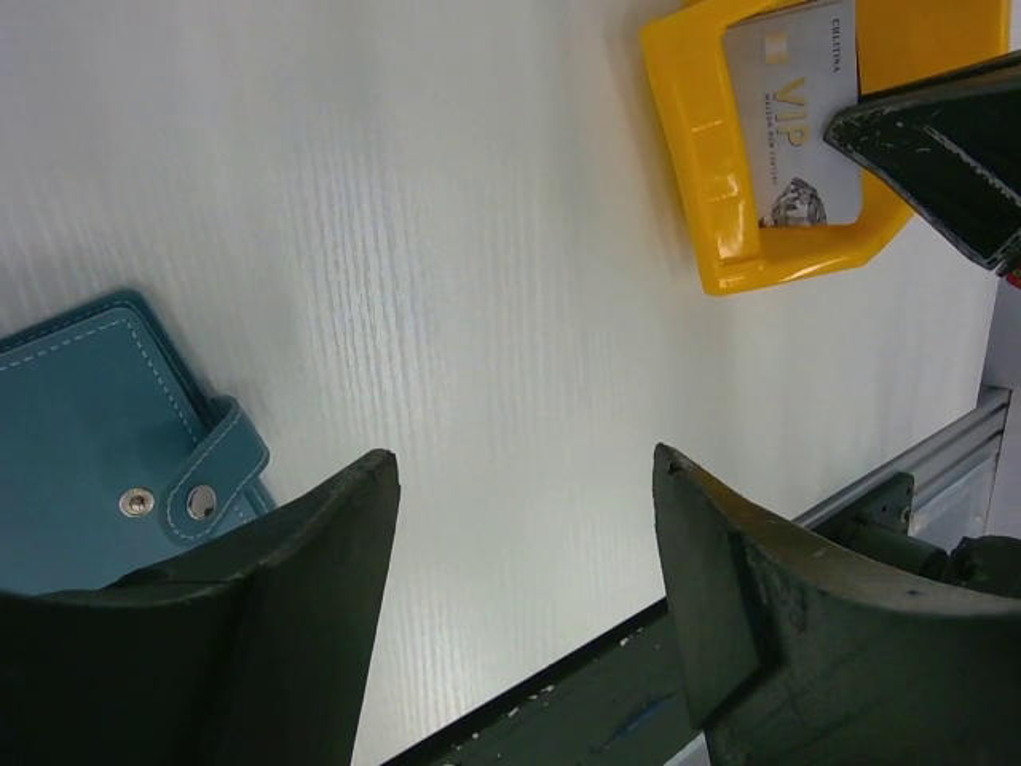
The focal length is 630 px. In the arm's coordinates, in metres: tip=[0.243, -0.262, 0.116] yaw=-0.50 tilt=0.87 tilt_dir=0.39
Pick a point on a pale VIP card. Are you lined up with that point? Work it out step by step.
Pale VIP card: at (790, 112)
Spot straight below the gripper: (360, 385)
Offset right in the picture ≈ 0.172 m
Offset up in the picture ≈ 0.103 m
Picture right, in the arm's axes = (cos(yaw), sin(yaw)) = (cos(-0.50), sin(-0.50)) = (0.878, -0.479)
Picture up, in the arm's axes = (-sin(yaw), cos(yaw)) = (0.479, 0.878)
Move = offset right * picture right + offset up * picture up = 0.172 * (0.878, -0.479) + 0.103 * (0.479, 0.878) = (0.200, 0.008) m
Target = tip + move = (0.243, -0.262) + (0.200, 0.008) = (0.443, -0.254) m
Distance to move = sqrt(0.200^2 + 0.008^2) = 0.200 m
Lined up (within 0.02 m)? 0.200 >= 0.02, so no
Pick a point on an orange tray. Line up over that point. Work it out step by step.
Orange tray: at (686, 144)
Spot straight below the gripper: (360, 385)
Offset right in the picture ≈ 0.131 m
Offset up in the picture ≈ 0.090 m
Picture right, in the arm's axes = (cos(yaw), sin(yaw)) = (cos(-0.50), sin(-0.50)) = (0.878, -0.479)
Picture up, in the arm's axes = (-sin(yaw), cos(yaw)) = (0.479, 0.878)
Move = offset right * picture right + offset up * picture up = 0.131 * (0.878, -0.479) + 0.090 * (0.479, 0.878) = (0.158, 0.016) m
Target = tip + move = (0.243, -0.262) + (0.158, 0.016) = (0.401, -0.246) m
Distance to move = sqrt(0.158^2 + 0.016^2) = 0.159 m
Lined up before moving (within 0.02 m)? 0.159 >= 0.02, so no
